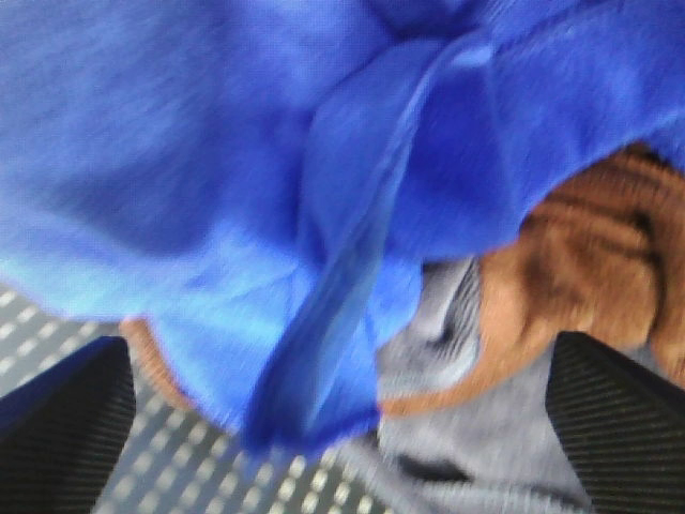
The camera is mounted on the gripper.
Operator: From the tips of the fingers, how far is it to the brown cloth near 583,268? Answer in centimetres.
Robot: around 8.5 cm
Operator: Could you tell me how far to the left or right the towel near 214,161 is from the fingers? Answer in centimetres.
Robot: 3.2 cm to the left
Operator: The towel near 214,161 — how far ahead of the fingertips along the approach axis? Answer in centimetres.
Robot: around 3.5 cm
